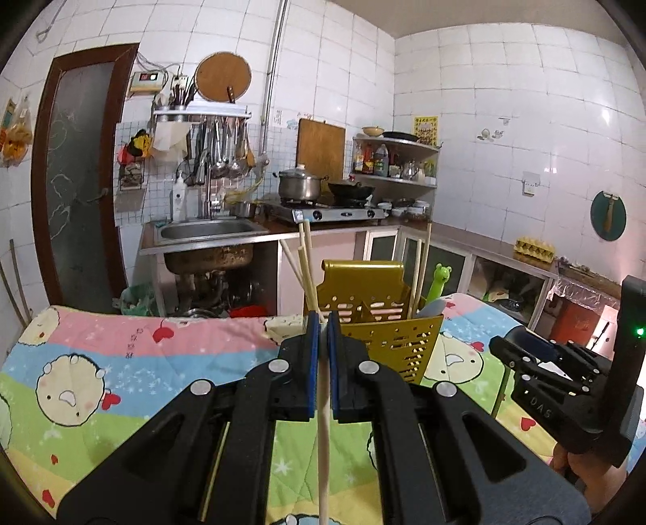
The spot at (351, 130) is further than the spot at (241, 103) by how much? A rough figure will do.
60 centimeters.

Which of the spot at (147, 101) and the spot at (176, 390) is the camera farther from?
The spot at (147, 101).

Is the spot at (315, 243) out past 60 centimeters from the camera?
Yep.

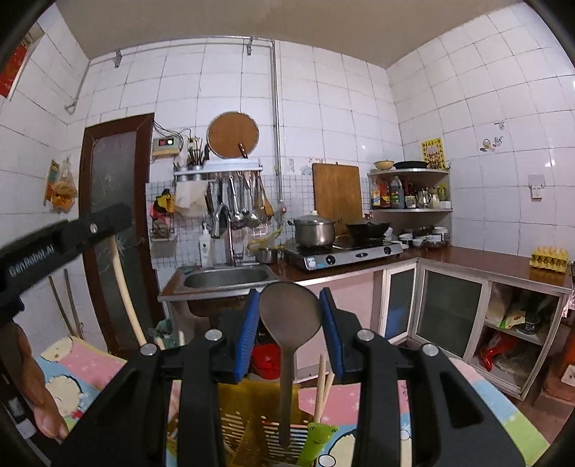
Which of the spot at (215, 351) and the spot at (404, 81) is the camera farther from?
The spot at (404, 81).

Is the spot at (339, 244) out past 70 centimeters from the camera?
Yep.

